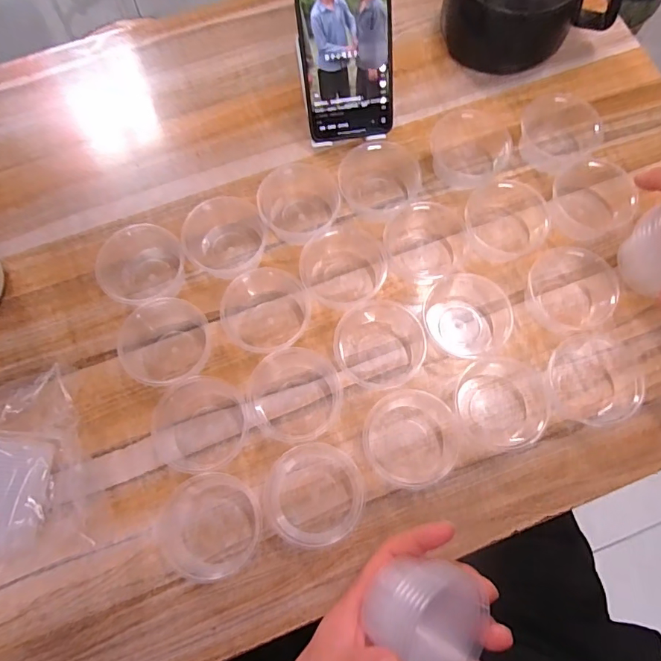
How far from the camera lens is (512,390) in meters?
0.357

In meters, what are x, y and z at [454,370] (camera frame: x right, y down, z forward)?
(0.101, 0.035, 0.362)

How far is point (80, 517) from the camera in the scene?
0.296 metres

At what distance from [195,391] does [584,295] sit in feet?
1.098

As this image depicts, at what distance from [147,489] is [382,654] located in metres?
0.205

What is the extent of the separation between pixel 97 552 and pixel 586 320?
42.5cm

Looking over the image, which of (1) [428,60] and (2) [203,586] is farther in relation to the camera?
(1) [428,60]

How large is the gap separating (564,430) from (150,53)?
21.17 inches

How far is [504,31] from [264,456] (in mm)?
455

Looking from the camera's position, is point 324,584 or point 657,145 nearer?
point 324,584

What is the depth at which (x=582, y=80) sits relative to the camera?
1.527 ft

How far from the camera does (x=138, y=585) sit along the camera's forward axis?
1.014ft

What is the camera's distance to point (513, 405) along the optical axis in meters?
0.352

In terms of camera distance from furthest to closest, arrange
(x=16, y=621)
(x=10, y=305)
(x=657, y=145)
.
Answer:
(x=657, y=145) → (x=10, y=305) → (x=16, y=621)

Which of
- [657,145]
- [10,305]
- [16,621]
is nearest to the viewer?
[16,621]

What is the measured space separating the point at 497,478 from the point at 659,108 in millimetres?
395

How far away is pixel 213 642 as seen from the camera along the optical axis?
0.972 ft

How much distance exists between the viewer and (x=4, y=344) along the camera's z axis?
0.378 metres

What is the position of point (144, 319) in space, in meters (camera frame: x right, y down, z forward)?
(-0.146, -0.007, 0.354)

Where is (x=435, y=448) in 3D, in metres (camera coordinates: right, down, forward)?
(0.082, 0.094, 0.340)

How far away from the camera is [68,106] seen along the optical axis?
459 mm

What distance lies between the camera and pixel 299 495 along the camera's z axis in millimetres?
327

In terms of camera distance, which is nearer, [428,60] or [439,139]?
[439,139]
